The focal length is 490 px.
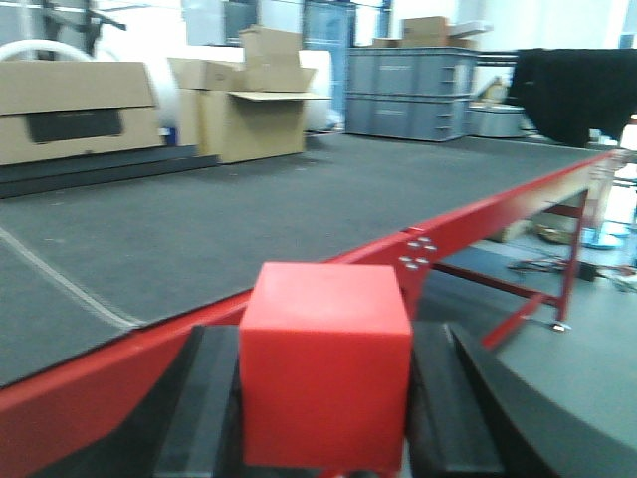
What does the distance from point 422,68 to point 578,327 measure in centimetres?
133.1

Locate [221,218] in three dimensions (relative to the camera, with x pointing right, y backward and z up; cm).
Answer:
(-22.0, -111.4, 0.9)

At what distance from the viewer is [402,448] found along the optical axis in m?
0.108

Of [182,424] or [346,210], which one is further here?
[346,210]

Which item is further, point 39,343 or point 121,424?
point 39,343

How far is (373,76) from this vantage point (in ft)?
7.843

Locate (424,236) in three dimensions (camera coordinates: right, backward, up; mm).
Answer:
(220, -1023, -29)

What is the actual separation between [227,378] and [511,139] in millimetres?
2554

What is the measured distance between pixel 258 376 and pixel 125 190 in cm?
134.9

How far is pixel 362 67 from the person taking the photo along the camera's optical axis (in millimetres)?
2411

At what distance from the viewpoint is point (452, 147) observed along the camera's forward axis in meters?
2.156

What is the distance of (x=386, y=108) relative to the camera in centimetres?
235.4

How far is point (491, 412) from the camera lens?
0.269 feet

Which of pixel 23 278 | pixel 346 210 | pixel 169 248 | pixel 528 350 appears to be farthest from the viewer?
pixel 528 350

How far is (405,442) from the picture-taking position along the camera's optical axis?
10.6cm

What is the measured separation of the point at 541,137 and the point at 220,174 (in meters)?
1.676

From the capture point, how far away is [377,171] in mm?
1633

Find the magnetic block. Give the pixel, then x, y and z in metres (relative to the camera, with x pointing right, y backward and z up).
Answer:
[325, 363], at (0.001, -0.099, -0.029)
